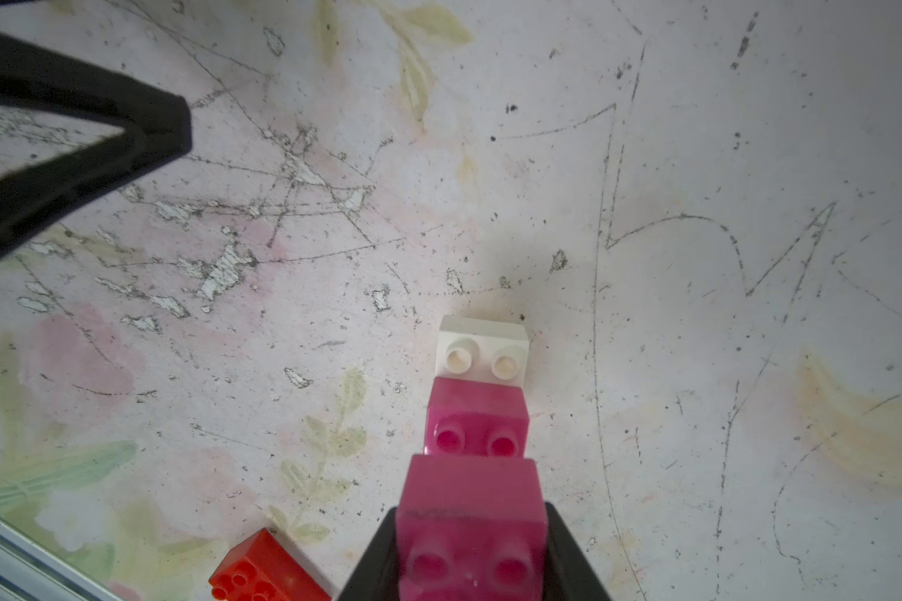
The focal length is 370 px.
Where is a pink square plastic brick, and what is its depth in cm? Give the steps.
Location: (472, 510)
Edge pixels: (398, 548), (544, 555)
Apparent size = √((544 - 398)² + (555 - 548)²) = 146 px
Actual size ≈ 3.1 cm
Distance from the camera = focal length · actual size / apparent size = 370 · 3.1 / 146 = 7.9 cm
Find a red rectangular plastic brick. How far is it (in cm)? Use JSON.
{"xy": [276, 598], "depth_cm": 21.0}
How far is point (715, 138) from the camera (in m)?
0.158
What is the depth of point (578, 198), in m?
0.167
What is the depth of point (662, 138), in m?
0.159
